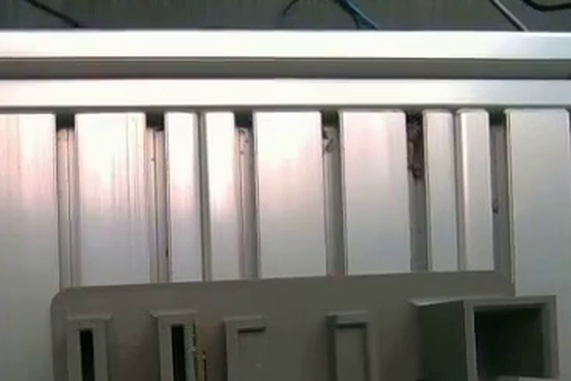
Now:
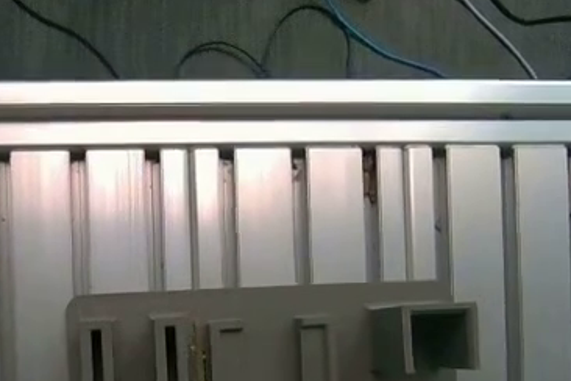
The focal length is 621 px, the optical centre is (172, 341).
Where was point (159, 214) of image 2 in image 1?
[164, 192]
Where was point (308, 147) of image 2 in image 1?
[341, 111]
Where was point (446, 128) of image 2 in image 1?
[506, 89]
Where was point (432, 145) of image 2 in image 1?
[490, 110]
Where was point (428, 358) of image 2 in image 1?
[487, 364]
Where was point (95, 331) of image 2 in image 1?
[86, 332]
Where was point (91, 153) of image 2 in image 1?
[81, 118]
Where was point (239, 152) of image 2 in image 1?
[259, 117]
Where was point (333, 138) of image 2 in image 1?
[371, 100]
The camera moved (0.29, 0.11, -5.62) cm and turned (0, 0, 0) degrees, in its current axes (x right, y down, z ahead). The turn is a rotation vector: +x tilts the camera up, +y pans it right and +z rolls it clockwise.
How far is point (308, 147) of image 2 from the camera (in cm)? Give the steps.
Same point in image 1: (341, 111)
Lens distortion: small
With the camera's turn undone = (341, 111) rotated by (0, 0, 0) degrees = (341, 111)
Disparity in y = 111 - 147 = -36 px
Pixels from centre = 111 - 341 = -230 px
Depth = (focal length * move down - pixels from centre * move ahead) / disparity = (621 * 0.11 - (-230) * (-5.62)) / (-36) = (68.31 - 1292.6) / (-36) = -1224.29 / (-36) = 34.0 cm
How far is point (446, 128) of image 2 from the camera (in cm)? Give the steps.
Same point in image 1: (506, 89)
Lens distortion: small
With the camera's turn undone = (506, 89) rotated by (0, 0, 0) degrees = (506, 89)
Disparity in x = 506 - 446 = 60 px
Pixels from centre = 506 - 172 = 334 px
Depth = (focal length * move right - pixels from centre * move ahead) / disparity = (621 * 0.29 - 334 * (-5.62)) / 60 = (180.09 - (-1877.08)) / 60 = 2057.17 / 60 = 34.3 cm
